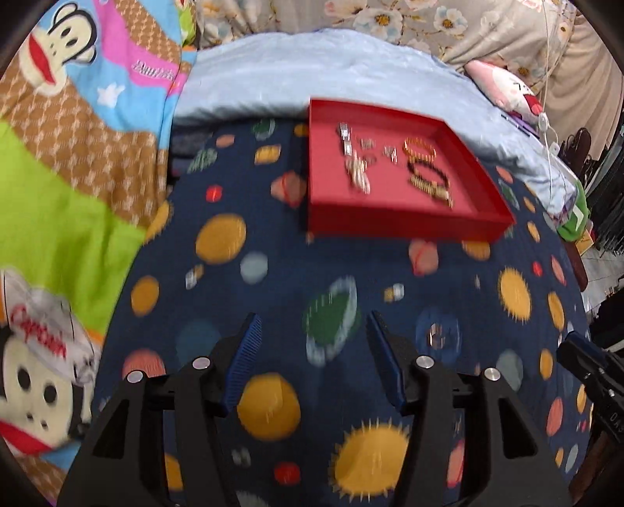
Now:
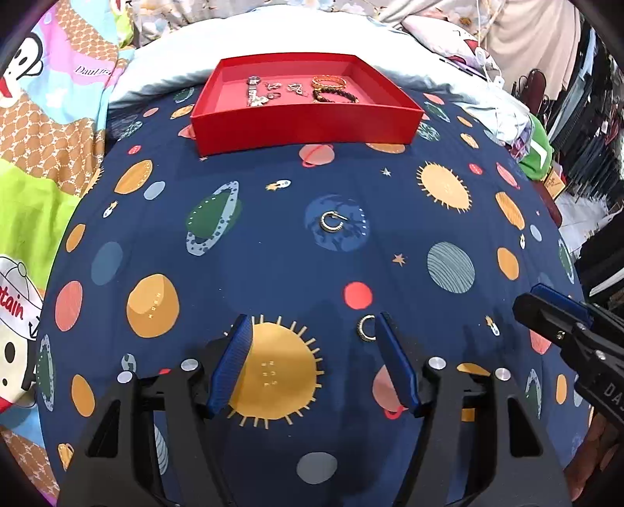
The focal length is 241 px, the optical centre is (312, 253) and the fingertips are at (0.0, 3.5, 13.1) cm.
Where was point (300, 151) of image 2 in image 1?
[408, 251]
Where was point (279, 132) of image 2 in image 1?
[394, 230]
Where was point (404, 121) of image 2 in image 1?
[498, 230]
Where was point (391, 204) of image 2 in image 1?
[478, 318]
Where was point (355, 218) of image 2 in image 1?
[452, 333]
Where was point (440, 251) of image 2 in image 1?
[504, 359]
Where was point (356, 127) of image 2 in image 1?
[456, 231]
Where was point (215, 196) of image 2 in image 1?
[332, 297]
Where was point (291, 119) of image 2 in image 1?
[406, 221]
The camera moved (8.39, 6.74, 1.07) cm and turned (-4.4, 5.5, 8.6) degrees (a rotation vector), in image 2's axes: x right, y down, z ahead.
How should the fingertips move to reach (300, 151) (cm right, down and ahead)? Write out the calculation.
Match in image 1: (408, 251)
Lens distortion: too large to triangulate
Depth by eye: about 22.4 cm
Right of the camera: about -1.2 cm
Down from the camera: about -10.2 cm
From the fingertips = (right, down, depth) - fingertips = (-1.2, -10.2, 22.4) - (0.0, 3.5, 13.1) = (-1.2, -13.7, 9.3) cm
Between the fingers? no
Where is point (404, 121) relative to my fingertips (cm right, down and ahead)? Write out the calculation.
Match in image 1: (498, 230)
Lens distortion: too large to triangulate
Depth by eye: about 21.7 cm
Right of the camera: about 10.0 cm
Down from the camera: about -14.2 cm
From the fingertips = (right, down, depth) - fingertips = (10.0, -14.2, 21.7) - (0.0, 3.5, 13.1) = (10.0, -17.7, 8.6) cm
Between the fingers? no
